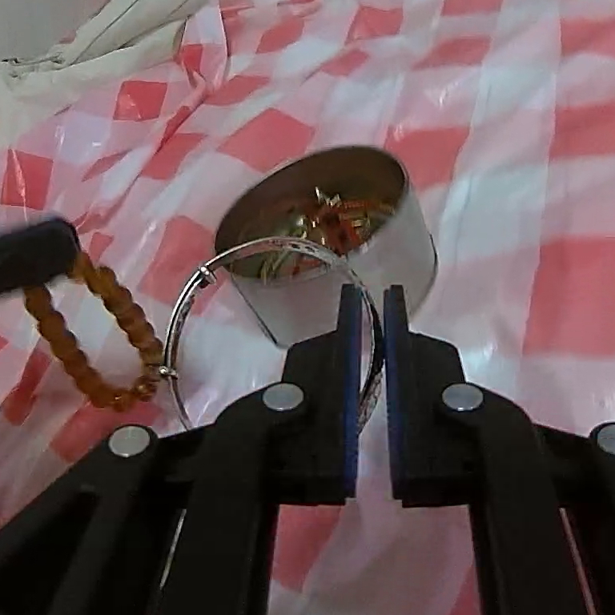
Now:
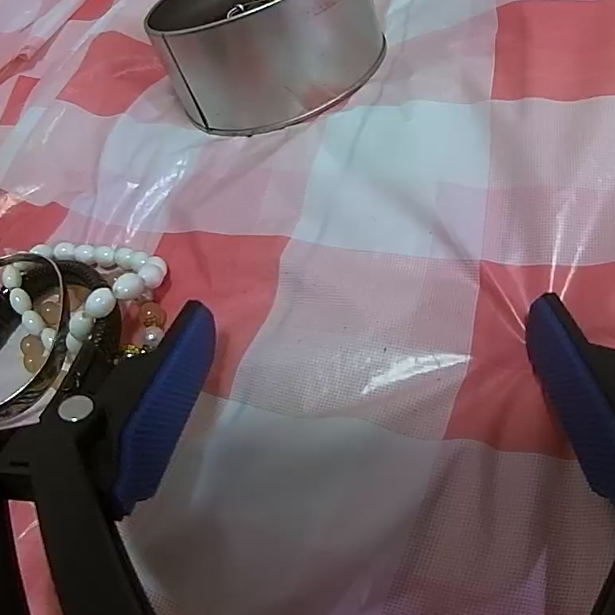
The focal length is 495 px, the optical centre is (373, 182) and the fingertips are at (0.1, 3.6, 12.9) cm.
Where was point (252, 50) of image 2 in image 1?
[319, 302]
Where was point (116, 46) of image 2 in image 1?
[188, 236]
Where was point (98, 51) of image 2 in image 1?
[171, 239]
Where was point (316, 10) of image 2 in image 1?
[377, 262]
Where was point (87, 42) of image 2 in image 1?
[161, 221]
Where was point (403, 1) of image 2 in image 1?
[456, 207]
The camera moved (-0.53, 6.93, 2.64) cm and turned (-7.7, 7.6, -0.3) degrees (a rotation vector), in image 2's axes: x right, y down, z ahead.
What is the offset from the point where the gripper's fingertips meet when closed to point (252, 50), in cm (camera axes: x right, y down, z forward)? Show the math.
Match in image 1: (319, 302)
Lens distortion: small
With the camera's turn undone = (319, 302) rotated by (7.7, -7.6, 0.3) degrees = (253, 235)
Disparity in y = 235 - 50 = 185 px
Pixels from centre = 235 - 182 = 53 px
Depth = (focal length · move down - pixels from centre · move ahead) / disparity = (495 · 6.93 - 53 · 2.64) / 185 = (3430.35 - 139.92) / 185 = 3290.43 / 185 = 17.8 cm
Right of the camera ≈ -4.5 cm
Down from the camera ≈ -5.0 cm
From the fingertips = (right, down, depth) - fingertips = (-4.5, -5.0, 17.8) - (0.1, 3.6, 12.9) = (-4.6, -8.6, 4.9) cm
Between the fingers? no
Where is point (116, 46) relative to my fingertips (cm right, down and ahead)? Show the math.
Match in image 1: (188, 236)
Lens distortion: too large to triangulate
Depth ≈ 23.7 cm
Right of the camera ≈ -14.0 cm
Down from the camera ≈ -7.4 cm
From the fingertips = (right, down, depth) - fingertips = (-14.0, -7.4, 23.7) - (0.1, 3.6, 12.9) = (-14.1, -11.0, 10.8) cm
Between the fingers? no
